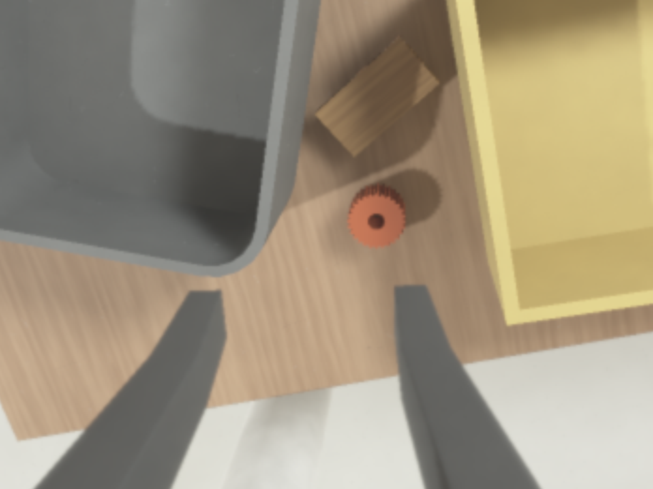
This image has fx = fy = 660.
Need to know the nearer one: the block @ x=378, y=96 or pixel x=325, y=471. block @ x=378, y=96
what depth is the gear @ x=378, y=225 at
Measure in centimeters. 36.3
What depth does the camera see pixel x=558, y=270 at (centimeters)? 33.3
How distant is the block @ x=378, y=96 from pixel x=629, y=313 (centimeters)? 19.7
Which sits further from the lens, pixel x=563, y=51 or pixel x=629, y=313? pixel x=629, y=313
Depth reading at pixel x=136, y=246 (centimeters)? 32.2
Checking: how far is pixel x=214, y=201 from the gear @ x=378, y=225 (centimeters)? 9.5
